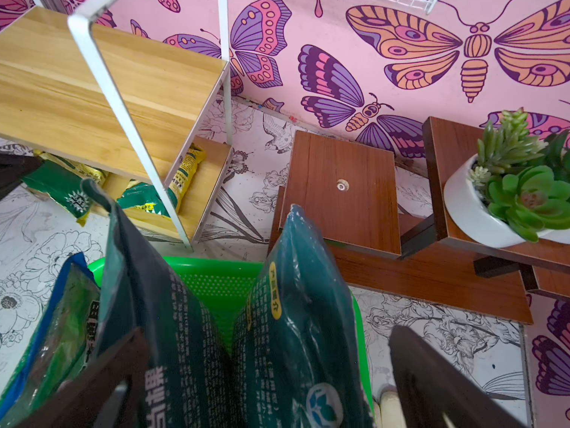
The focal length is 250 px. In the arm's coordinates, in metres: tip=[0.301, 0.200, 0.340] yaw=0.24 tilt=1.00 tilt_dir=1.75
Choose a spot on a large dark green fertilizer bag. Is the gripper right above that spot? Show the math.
Large dark green fertilizer bag: pixel (294, 352)
Spot straight below the gripper: (258, 349)
Error right in the image ≈ 0.017 m
Error up in the image ≈ -0.001 m
Image right, in the arm's axes = (cos(yaw), sin(yaw)) = (cos(0.24), sin(0.24)) = (0.971, 0.238)
Image up, in the arm's axes = (-sin(yaw), cos(yaw)) = (-0.238, 0.971)
Move = error right * image right + error up * image up = 0.017 * (0.971, 0.238) + (-0.001) * (-0.238, 0.971) = (0.017, 0.003) m
Target = tip + move = (0.301, 0.200) + (0.017, 0.003) = (0.318, 0.203) m
Distance to move = sqrt(0.017^2 + 0.003^2) = 0.017 m
Lined up (within 0.02 m)? 0.017 < 0.02, so yes
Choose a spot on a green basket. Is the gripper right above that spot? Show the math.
Green basket: pixel (220, 281)
Spot straight below the gripper: (258, 349)
Error right in the image ≈ -0.045 m
Error up in the image ≈ 0.082 m
Image right, in the arm's axes = (cos(yaw), sin(yaw)) = (cos(0.24), sin(0.24)) = (0.971, 0.238)
Image up, in the arm's axes = (-sin(yaw), cos(yaw)) = (-0.238, 0.971)
Move = error right * image right + error up * image up = -0.045 * (0.971, 0.238) + 0.082 * (-0.238, 0.971) = (-0.063, 0.069) m
Target = tip + move = (0.301, 0.200) + (-0.063, 0.069) = (0.238, 0.269) m
Distance to move = sqrt((-0.063)^2 + 0.069^2) = 0.093 m
Lined up (within 0.02 m)? 0.093 >= 0.02, so no
